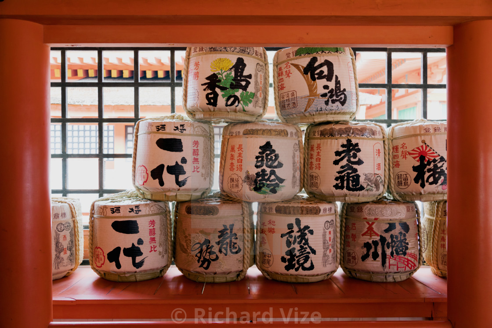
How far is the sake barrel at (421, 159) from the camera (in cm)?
152.5
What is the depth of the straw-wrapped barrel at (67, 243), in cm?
156.7
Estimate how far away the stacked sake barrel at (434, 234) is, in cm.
160.2
